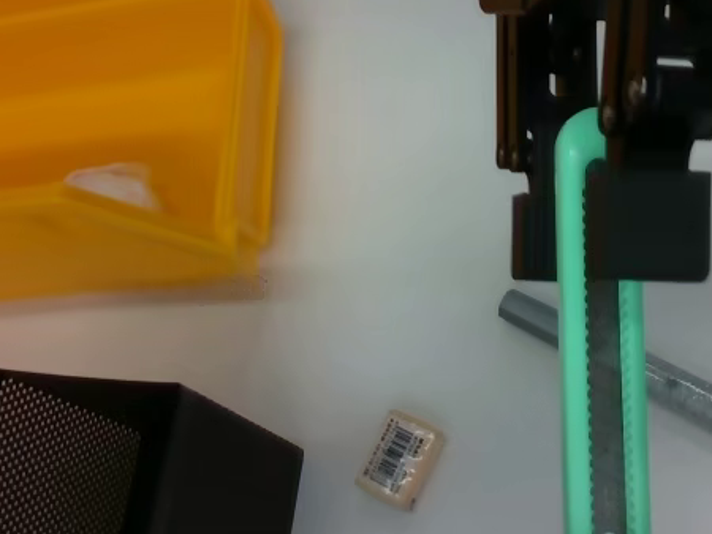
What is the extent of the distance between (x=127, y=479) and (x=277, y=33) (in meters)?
0.202

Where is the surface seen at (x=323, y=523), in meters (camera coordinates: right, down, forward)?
(-0.012, 0.099, 0.375)

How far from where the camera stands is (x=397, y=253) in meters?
0.406

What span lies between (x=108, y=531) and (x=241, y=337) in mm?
93

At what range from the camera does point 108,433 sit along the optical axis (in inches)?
14.78

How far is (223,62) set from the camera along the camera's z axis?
0.456 metres

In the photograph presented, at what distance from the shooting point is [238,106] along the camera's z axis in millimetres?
384

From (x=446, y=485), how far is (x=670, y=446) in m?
0.082

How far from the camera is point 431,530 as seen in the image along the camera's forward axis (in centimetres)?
36.1

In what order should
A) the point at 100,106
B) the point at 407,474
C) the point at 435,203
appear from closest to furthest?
the point at 407,474, the point at 435,203, the point at 100,106

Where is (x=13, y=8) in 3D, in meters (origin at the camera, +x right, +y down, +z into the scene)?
(-0.152, -0.115, 0.429)

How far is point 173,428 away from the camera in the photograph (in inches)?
11.27

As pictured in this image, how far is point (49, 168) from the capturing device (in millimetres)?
478

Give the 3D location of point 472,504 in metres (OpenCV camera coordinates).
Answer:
(0.043, 0.088, 0.360)

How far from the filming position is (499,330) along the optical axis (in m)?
0.380

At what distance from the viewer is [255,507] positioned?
343 mm

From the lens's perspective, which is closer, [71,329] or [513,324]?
[513,324]

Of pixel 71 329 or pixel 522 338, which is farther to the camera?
pixel 71 329

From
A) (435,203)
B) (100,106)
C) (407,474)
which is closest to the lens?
(407,474)

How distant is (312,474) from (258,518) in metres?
0.041

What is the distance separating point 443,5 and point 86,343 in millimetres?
225

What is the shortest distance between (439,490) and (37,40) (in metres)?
0.275

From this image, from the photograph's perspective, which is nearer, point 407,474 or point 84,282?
point 407,474
